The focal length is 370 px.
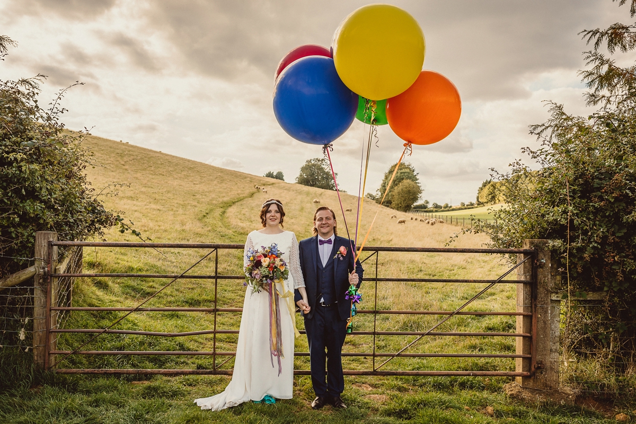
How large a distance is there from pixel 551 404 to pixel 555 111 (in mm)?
6941

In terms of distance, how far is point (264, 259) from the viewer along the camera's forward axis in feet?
12.6

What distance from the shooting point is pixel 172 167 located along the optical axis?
35969 millimetres

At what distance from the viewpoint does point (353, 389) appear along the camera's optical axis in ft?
14.7

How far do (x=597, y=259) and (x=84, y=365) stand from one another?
6.52 meters

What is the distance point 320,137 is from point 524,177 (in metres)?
3.20

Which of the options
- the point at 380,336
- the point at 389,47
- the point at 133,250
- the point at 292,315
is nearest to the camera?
the point at 389,47

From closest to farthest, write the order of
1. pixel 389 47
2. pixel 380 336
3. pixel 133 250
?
pixel 389 47 < pixel 380 336 < pixel 133 250

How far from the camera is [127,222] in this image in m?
14.9

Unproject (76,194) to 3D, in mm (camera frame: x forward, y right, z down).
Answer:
(5059, -3302, -242)

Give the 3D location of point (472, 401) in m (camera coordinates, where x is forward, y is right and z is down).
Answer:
(4.18, 1.74, 2.14)

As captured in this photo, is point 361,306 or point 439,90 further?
point 361,306

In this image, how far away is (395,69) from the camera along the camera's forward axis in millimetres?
3367

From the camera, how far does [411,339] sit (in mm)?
6551

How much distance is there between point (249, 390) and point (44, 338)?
8.22ft

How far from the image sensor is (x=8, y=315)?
459 centimetres

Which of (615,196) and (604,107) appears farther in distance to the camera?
(604,107)

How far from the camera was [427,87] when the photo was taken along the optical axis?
148 inches

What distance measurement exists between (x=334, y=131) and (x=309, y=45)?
44.9 inches

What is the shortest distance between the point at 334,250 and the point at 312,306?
2.11 ft

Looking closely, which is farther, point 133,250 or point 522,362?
point 133,250

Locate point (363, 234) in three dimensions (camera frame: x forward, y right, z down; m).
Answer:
(22.78, 2.79, 1.38)

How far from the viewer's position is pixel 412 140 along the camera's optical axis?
4.00 metres
